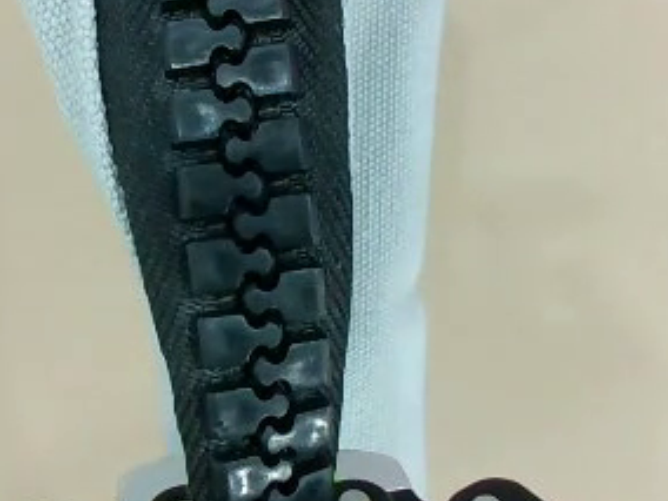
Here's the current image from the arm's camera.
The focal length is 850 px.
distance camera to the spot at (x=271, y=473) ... 9.1 centimetres
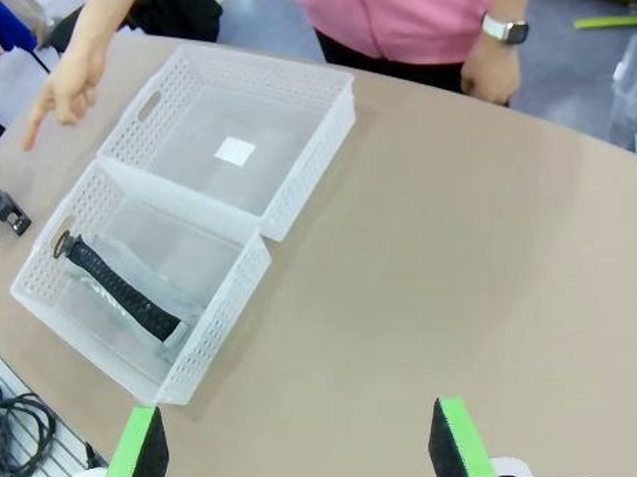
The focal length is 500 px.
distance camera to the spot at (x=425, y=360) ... 47.4 centimetres
